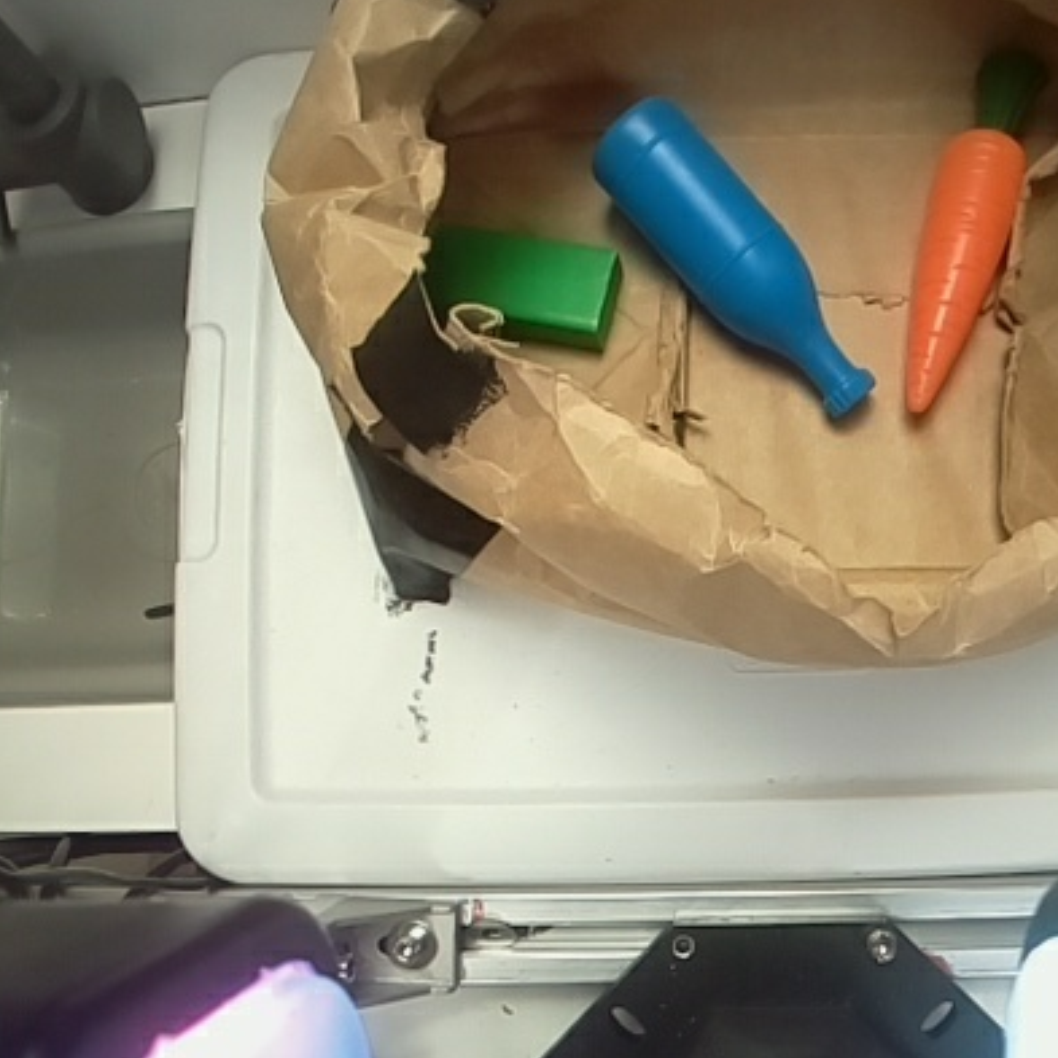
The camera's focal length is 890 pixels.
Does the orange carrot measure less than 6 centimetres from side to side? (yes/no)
Yes.
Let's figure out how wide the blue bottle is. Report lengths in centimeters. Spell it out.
Three centimetres.
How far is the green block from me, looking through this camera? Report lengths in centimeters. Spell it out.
Twenty-eight centimetres.
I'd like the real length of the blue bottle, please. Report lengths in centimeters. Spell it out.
Eleven centimetres.
